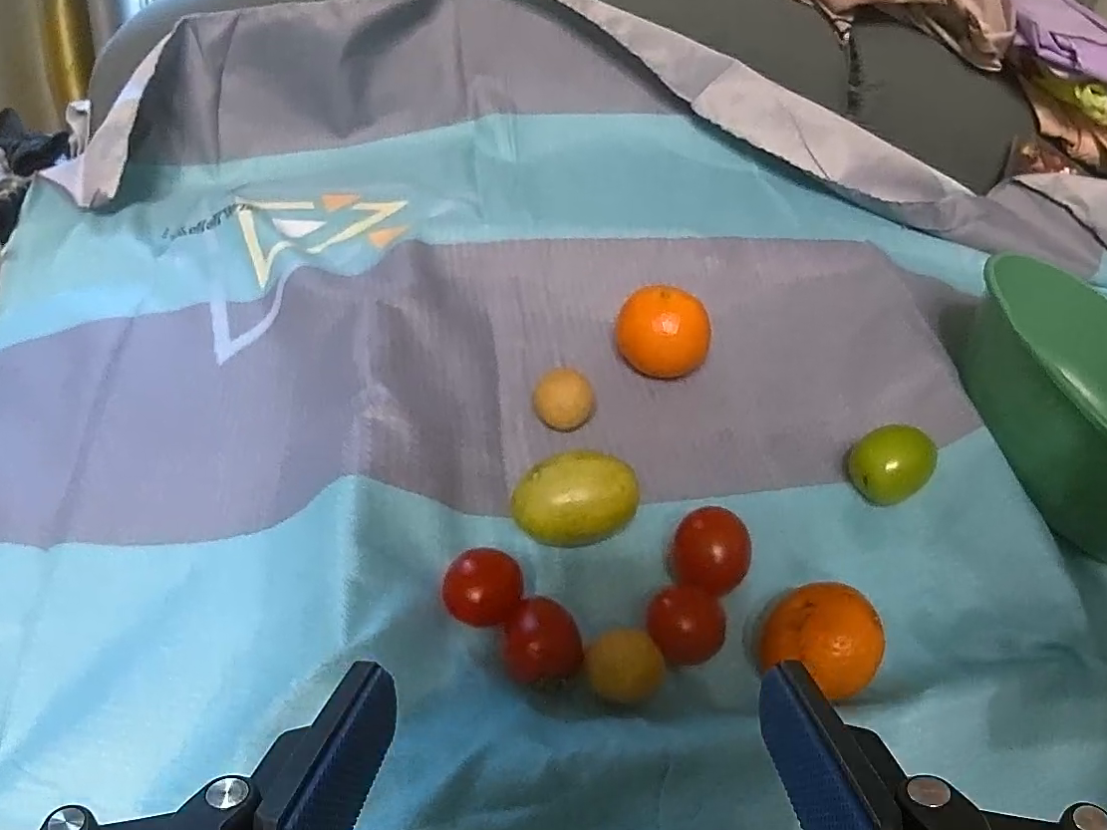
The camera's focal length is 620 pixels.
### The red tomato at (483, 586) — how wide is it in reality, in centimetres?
2.7 cm

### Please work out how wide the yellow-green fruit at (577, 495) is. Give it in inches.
1.8 in

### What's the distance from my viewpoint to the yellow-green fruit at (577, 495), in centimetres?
21.4 cm

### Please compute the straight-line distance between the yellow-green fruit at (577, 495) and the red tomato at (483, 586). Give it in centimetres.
4.6 cm

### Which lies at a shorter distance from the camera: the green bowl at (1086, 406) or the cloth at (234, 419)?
The green bowl

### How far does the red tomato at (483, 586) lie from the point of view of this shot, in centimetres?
19.6 cm

